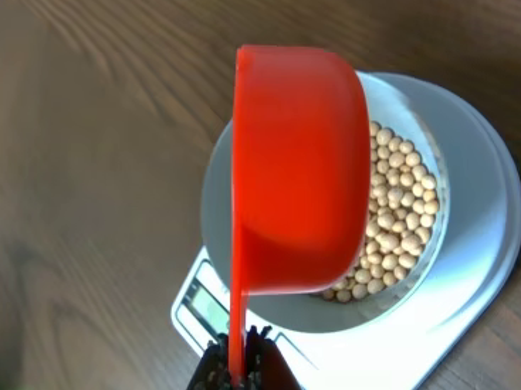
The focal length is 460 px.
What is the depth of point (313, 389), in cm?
26.3
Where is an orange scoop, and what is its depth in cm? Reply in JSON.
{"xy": [300, 112], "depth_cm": 9.5}
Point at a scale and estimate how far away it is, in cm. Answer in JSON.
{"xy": [361, 366], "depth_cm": 24.6}
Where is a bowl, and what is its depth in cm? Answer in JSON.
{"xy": [304, 314], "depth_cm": 22.1}
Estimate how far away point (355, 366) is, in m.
0.248
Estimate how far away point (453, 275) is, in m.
0.210
